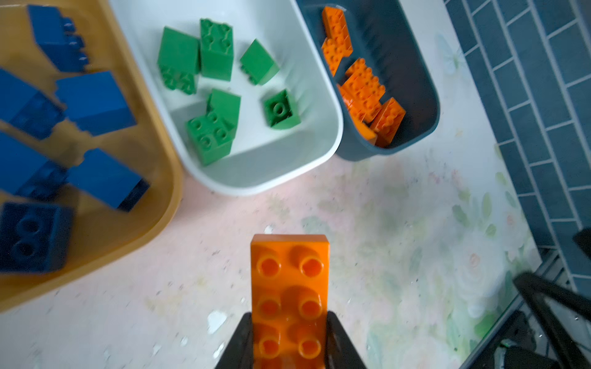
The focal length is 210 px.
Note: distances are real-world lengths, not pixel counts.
Distance between the point at (x=331, y=260) and the point at (x=46, y=344) please
Reply in plain English.
About 276 mm.
From the point at (x=237, y=14), how far is the point at (x=322, y=284)? Reply in plain English.
My estimate is 312 mm.
is the point at (x=331, y=260) nearer to camera compared to the point at (x=186, y=342)
no
the point at (x=46, y=344) further from lens than the point at (x=428, y=167)
no
what depth is the point at (x=386, y=134) at
Reply in plain English.
Around 300 mm.
The point at (x=322, y=284) vs the point at (x=237, y=14), which is nearer the lens? Reply in plain English.
I'd say the point at (x=322, y=284).
how far away is the point at (x=386, y=134) from the point at (x=428, y=167)
Reply in plain English.
They're about 122 mm apart.
